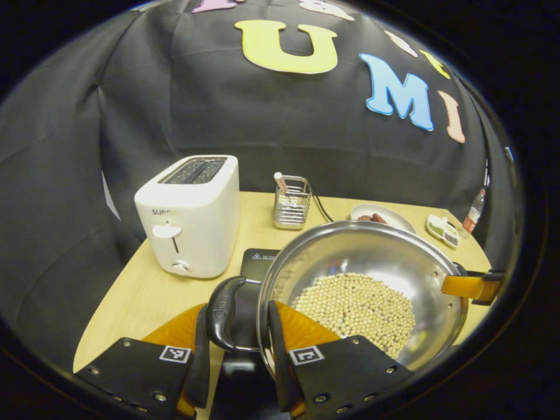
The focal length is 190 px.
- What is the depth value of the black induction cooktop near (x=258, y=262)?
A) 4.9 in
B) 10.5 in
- B) 10.5 in
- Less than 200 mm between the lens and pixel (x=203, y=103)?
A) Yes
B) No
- B) No
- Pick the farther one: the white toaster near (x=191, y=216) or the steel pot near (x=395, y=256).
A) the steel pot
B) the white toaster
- A) the steel pot
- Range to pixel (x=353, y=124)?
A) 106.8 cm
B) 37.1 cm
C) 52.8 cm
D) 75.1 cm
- C) 52.8 cm
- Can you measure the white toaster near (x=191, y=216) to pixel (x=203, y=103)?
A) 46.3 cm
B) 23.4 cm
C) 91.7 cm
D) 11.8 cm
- A) 46.3 cm
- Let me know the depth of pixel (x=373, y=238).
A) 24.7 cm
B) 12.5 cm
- A) 24.7 cm
